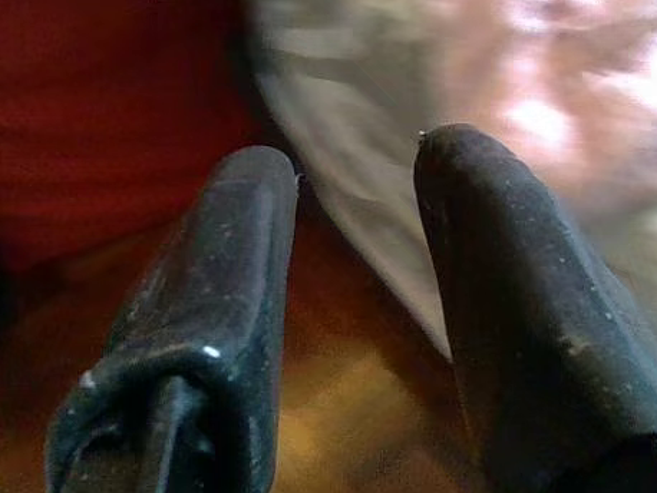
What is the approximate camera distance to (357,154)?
0.958 ft

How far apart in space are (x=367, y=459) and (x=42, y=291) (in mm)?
508

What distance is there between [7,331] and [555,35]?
0.778m

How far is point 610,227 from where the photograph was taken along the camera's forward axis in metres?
0.181

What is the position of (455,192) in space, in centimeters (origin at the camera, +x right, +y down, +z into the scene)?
(1.8, -0.8, 8.0)

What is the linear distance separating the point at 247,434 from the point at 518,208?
1.61 inches

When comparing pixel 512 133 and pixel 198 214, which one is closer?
pixel 198 214

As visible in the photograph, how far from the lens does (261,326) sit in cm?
6.1

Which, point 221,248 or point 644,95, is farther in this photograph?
point 644,95

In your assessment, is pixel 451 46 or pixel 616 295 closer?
pixel 616 295

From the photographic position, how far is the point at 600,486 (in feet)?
0.225

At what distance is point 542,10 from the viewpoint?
17.3 cm

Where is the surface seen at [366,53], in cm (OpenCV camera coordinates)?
(1.6, -8.2, 23.6)

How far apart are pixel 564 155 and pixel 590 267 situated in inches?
4.79

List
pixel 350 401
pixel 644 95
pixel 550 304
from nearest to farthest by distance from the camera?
pixel 550 304 → pixel 644 95 → pixel 350 401

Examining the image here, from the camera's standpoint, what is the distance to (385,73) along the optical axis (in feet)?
0.752

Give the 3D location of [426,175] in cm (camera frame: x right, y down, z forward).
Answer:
(1.6, -1.2, 9.5)

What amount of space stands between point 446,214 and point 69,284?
795mm

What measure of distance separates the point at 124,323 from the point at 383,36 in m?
0.186

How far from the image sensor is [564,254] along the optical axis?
0.204 ft

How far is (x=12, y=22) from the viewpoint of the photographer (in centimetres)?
46.3

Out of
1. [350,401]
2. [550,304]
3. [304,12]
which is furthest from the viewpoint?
[350,401]

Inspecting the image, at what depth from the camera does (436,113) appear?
0.203 metres
